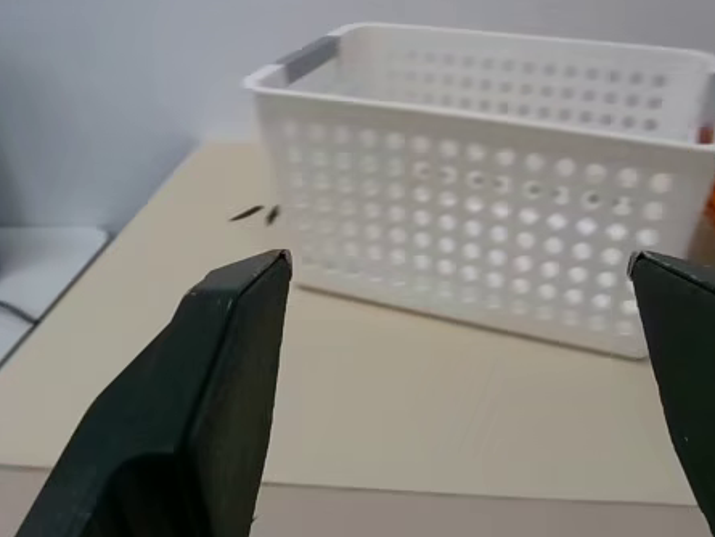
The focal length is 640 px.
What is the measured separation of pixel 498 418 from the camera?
316 millimetres

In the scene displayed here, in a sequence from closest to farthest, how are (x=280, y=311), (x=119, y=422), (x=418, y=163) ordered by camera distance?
(x=119, y=422) → (x=280, y=311) → (x=418, y=163)

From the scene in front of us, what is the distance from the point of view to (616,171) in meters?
0.280

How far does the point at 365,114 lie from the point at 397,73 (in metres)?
0.155

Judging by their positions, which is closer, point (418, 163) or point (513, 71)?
point (418, 163)

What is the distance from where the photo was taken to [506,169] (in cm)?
30.3

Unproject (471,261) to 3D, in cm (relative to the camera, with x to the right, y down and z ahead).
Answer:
(6.2, -0.4, 34.1)

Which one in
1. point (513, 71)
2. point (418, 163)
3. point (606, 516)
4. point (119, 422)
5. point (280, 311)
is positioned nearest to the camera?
point (119, 422)

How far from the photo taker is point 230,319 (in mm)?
74

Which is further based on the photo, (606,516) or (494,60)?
(494,60)

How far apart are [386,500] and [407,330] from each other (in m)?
0.115

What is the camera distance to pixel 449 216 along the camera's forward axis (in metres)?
0.332

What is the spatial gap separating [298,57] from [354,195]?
10.7 centimetres

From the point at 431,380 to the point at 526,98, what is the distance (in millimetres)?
213

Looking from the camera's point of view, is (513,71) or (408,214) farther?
(513,71)

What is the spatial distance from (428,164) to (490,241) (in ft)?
0.172

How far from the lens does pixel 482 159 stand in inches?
12.07

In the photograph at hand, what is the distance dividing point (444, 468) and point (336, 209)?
151 mm

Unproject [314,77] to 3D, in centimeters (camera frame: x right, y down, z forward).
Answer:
(-2.8, -12.5, 41.4)

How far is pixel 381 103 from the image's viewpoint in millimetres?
316

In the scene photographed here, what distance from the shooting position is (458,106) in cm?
45.1

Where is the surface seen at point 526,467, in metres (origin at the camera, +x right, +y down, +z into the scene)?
(0.078, 0.091, 0.291)

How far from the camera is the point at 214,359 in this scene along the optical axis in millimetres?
69
